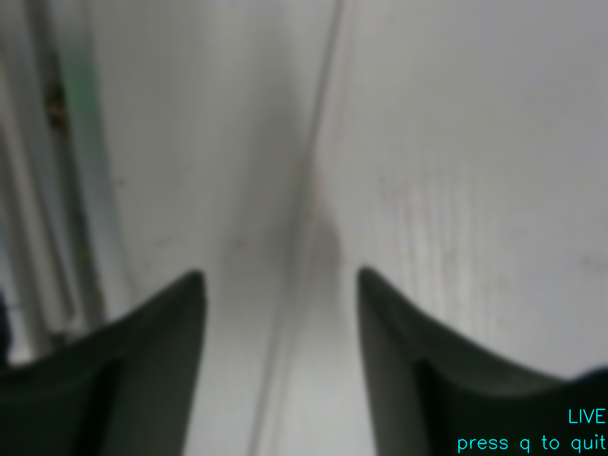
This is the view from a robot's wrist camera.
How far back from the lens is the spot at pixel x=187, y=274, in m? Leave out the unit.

0.139

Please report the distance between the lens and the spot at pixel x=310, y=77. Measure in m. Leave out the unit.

0.162

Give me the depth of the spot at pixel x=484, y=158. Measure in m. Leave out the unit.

0.168

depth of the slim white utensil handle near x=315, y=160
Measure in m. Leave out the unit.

0.167

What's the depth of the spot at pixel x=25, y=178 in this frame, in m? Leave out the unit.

0.161

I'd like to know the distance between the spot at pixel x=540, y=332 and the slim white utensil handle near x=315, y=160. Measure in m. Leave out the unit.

0.100

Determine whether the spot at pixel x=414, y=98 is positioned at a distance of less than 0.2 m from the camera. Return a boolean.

True

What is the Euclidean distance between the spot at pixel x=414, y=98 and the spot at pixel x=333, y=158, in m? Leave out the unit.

0.032

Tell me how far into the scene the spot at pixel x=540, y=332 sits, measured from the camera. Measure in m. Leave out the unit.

0.180

